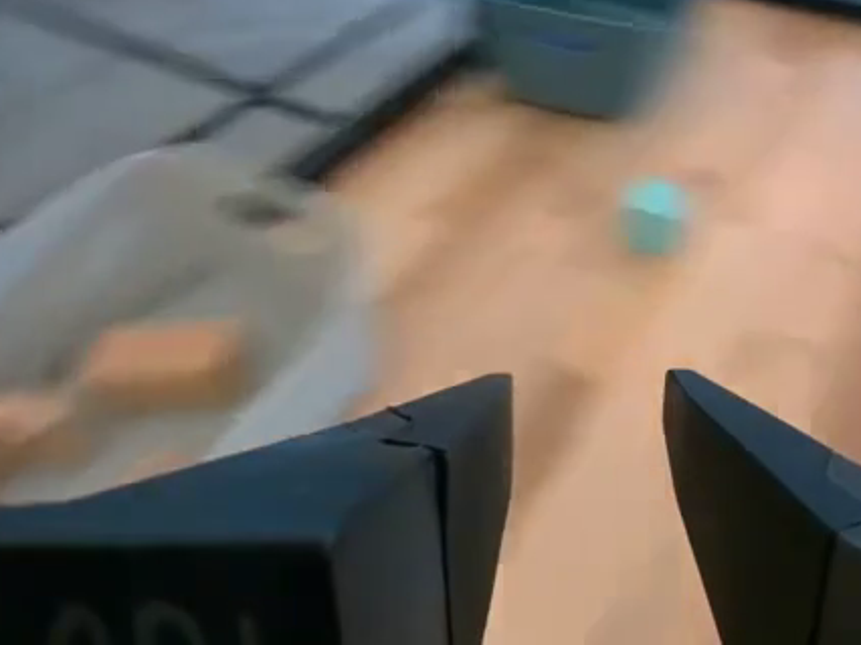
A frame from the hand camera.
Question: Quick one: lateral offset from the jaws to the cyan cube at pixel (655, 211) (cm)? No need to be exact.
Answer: I'd say 6 cm to the right.

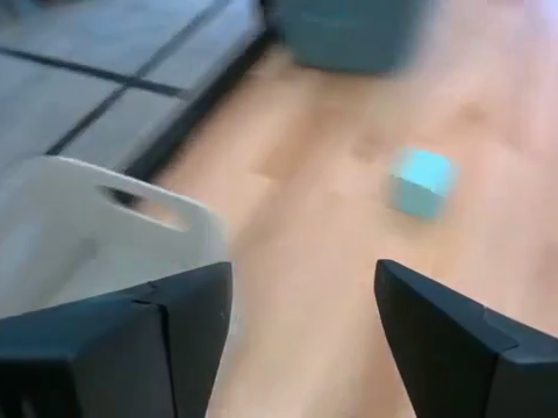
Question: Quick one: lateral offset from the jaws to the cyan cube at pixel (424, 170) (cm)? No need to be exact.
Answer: I'd say 9 cm to the right.

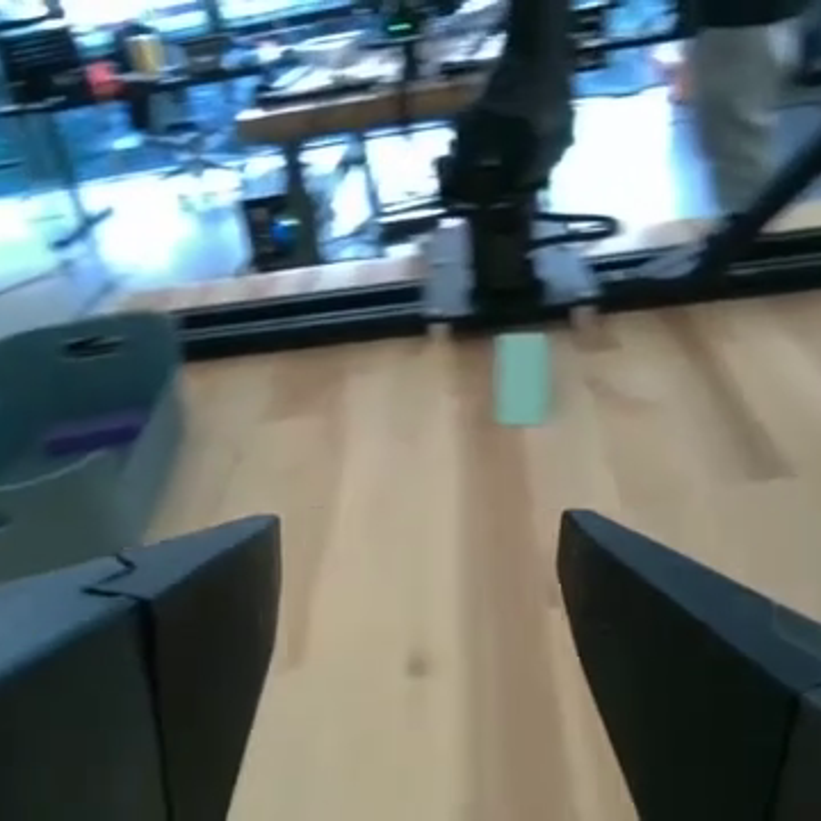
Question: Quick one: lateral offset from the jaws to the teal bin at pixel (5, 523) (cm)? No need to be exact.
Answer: I'd say 18 cm to the left.

